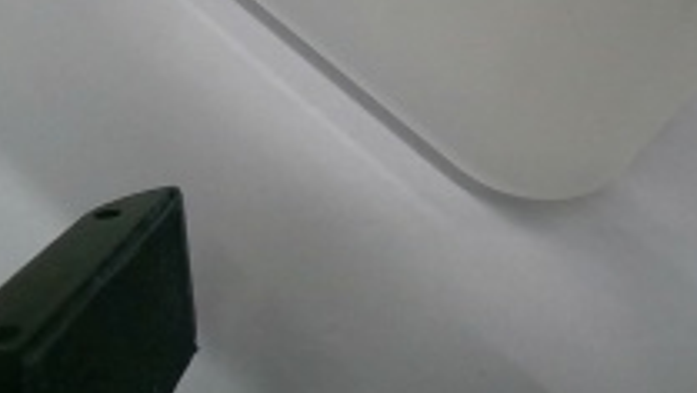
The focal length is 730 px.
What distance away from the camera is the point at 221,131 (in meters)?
0.142

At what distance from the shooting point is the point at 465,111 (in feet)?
0.419

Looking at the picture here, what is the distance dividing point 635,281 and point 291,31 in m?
0.089

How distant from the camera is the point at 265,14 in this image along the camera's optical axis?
0.525ft

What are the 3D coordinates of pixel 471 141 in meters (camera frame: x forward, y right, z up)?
(0.133, 0.023, 0.010)

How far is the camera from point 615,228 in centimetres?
14.5

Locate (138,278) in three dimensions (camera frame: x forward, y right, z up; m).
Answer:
(0.079, -0.022, -0.008)

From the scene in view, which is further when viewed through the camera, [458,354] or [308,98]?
[308,98]

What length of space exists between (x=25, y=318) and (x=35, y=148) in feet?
0.252

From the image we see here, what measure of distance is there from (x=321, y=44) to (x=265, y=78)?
14mm

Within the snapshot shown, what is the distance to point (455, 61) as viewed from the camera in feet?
0.395

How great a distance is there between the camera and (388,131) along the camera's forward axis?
149mm

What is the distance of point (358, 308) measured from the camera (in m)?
0.127

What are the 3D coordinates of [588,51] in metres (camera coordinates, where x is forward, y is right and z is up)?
(0.103, 0.035, 0.021)

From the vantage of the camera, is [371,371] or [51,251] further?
[371,371]

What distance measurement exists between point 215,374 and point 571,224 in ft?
0.244

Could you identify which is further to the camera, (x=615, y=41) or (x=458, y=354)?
(x=458, y=354)

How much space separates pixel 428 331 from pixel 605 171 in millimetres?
44

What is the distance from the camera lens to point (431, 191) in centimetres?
14.3

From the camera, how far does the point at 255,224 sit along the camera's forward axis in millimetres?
133

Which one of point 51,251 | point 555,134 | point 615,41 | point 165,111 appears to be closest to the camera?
point 51,251

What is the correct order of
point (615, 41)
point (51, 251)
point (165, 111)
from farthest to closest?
point (165, 111) → point (615, 41) → point (51, 251)

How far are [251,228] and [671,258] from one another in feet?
0.276
